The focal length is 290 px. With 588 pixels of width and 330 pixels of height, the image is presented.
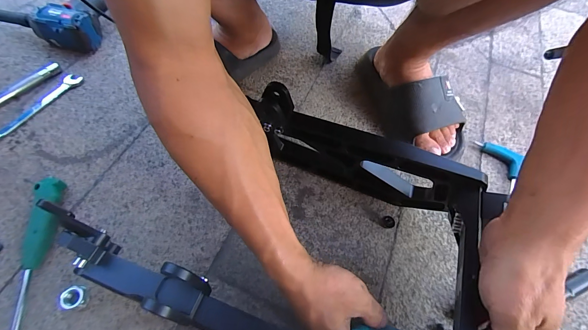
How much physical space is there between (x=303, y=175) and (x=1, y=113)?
484 millimetres

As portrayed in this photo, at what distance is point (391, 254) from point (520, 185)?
18.1cm

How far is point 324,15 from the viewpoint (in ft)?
1.459

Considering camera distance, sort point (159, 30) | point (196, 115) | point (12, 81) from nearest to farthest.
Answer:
point (159, 30), point (196, 115), point (12, 81)

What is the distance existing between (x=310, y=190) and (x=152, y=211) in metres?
0.219

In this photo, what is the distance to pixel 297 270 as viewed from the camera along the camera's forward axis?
262 millimetres

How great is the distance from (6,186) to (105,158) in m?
0.125

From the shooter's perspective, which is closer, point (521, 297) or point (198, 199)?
point (521, 297)

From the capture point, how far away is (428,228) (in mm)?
414

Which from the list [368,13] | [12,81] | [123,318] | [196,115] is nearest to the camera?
[196,115]

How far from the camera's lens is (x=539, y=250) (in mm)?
214

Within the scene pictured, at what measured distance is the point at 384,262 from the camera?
1.258 ft

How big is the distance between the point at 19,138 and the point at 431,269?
2.006 ft

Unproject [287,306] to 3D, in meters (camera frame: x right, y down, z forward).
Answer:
(-0.008, 0.170, 0.346)

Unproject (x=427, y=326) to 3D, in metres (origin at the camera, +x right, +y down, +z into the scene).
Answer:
(0.155, 0.189, 0.348)

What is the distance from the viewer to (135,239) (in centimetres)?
36.1

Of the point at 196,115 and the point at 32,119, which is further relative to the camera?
the point at 32,119

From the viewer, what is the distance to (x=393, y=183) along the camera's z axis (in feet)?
1.296

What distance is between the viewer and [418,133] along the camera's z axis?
0.448 metres

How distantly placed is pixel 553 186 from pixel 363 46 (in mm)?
456

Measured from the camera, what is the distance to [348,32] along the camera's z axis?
24.38 inches

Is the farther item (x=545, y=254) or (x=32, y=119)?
(x=32, y=119)

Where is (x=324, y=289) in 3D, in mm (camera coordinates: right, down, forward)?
(26, 111, 260)
